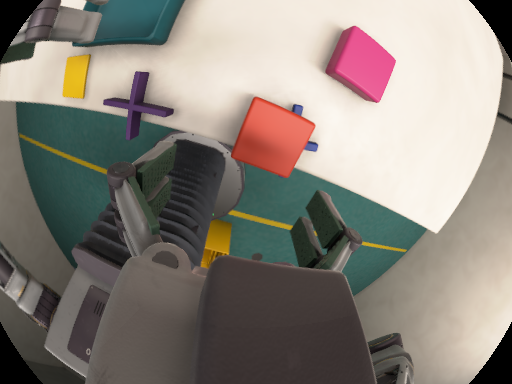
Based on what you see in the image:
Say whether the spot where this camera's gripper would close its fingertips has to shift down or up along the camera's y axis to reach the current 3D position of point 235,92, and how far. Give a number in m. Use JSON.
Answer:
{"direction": "up", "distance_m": 0.144}

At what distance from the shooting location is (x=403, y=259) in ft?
6.720

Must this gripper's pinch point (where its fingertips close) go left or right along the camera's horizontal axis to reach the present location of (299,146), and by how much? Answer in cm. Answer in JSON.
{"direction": "right", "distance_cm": 7.1}

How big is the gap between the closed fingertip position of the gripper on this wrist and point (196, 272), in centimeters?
9.1

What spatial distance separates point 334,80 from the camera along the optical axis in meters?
0.206

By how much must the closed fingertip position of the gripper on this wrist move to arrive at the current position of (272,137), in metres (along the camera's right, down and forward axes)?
(0.033, -0.072, 0.079)

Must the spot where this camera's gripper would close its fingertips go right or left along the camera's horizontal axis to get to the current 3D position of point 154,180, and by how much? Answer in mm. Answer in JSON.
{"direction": "left", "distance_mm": 49}

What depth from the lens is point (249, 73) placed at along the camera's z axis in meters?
0.204

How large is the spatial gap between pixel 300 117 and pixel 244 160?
0.094m

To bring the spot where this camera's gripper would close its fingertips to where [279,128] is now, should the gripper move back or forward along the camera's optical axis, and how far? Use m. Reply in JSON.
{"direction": "forward", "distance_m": 0.073}

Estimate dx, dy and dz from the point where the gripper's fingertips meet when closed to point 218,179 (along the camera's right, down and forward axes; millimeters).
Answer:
(-137, -51, 541)

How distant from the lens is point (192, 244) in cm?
37.7

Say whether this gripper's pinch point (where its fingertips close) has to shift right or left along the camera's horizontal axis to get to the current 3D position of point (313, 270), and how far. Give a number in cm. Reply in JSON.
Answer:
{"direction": "right", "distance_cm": 2.4}

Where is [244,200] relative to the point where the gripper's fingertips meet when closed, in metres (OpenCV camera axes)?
(-0.075, 0.063, 1.170)

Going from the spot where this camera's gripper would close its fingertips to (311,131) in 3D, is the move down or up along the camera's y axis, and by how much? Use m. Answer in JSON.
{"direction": "up", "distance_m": 0.081}

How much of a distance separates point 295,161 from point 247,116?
90mm

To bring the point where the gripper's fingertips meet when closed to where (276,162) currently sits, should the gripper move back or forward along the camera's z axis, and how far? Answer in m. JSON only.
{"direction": "forward", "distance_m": 0.099}

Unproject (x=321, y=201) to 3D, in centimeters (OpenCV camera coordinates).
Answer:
(4.9, 0.7, 12.4)

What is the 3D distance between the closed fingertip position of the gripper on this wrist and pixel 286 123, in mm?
123

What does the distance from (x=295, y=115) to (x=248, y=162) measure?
0.089m
